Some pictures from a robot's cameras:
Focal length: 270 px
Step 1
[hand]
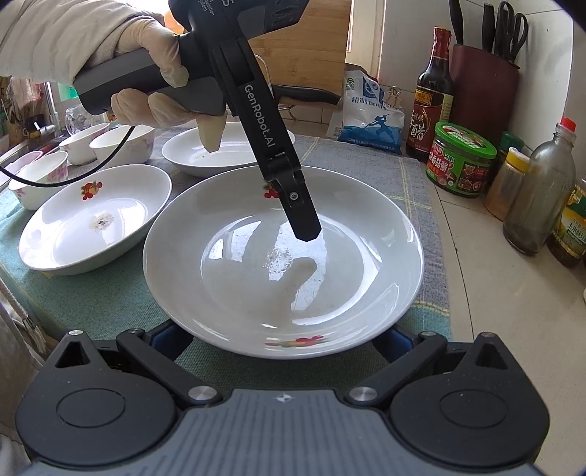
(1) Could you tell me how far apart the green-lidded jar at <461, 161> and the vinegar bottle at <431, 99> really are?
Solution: 12.8 cm
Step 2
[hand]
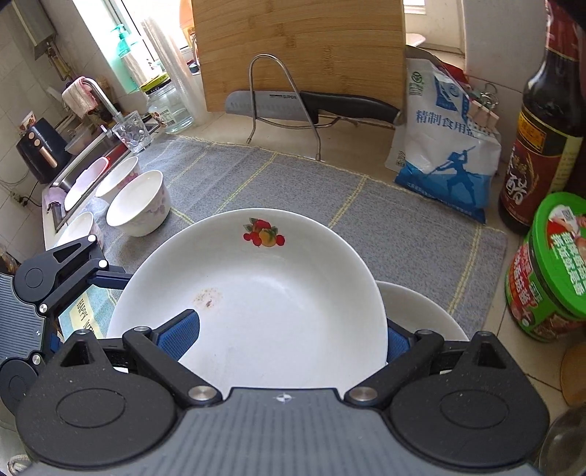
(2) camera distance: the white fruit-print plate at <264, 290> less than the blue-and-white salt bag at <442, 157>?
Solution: yep
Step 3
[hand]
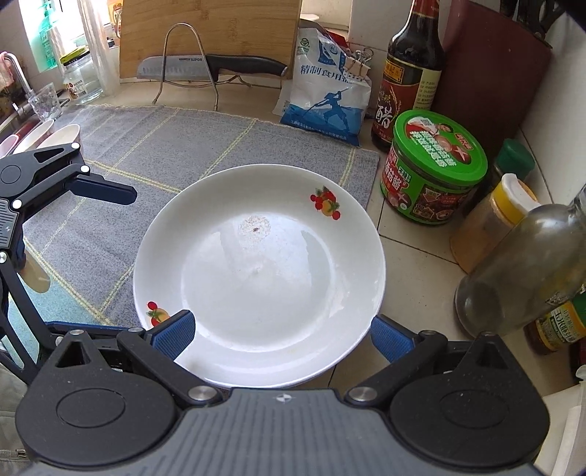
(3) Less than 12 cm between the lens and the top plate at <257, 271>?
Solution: nope
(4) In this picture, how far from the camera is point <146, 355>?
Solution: 6.9 cm
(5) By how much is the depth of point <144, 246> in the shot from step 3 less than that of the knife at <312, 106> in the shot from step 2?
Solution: 12.0 cm
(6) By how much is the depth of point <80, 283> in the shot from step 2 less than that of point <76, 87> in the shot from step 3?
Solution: 25.6 cm
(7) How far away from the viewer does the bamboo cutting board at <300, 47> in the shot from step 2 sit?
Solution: 28.3 cm
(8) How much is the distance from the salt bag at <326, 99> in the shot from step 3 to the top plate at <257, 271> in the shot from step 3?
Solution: 24.3 cm
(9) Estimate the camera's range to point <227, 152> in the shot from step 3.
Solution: 32.0 cm
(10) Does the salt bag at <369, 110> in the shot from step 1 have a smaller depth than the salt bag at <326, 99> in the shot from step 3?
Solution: nope
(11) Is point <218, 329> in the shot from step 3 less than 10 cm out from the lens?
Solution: nope
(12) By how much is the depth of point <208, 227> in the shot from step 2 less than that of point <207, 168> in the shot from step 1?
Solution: 10.7 cm
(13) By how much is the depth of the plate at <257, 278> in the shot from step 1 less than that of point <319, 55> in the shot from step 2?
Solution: 10.8 cm
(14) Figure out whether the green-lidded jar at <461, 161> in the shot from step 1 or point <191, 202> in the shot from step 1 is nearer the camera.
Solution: point <191, 202> in the shot from step 1
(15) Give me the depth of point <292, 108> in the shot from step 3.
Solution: 33.0 cm
